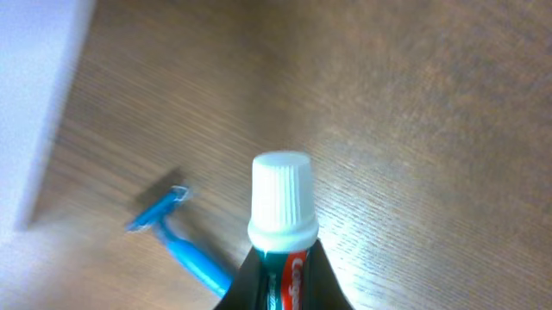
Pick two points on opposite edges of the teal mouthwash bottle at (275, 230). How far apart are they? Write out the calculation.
Real size ≈ 2.0 cm
Endpoints: (248, 230), (317, 230)
Size in the image = 317 - 248 = 69 px
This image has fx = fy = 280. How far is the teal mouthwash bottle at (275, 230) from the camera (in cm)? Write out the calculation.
Depth = focal length · real size / size in the image = 280 · 2.0 / 69 = 8.1 cm
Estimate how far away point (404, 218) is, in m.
0.159
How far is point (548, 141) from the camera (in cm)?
14.1
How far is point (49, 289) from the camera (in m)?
0.191
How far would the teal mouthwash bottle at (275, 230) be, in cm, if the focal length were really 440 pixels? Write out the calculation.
Depth = focal length · real size / size in the image = 440 · 2.0 / 69 = 12.8 cm
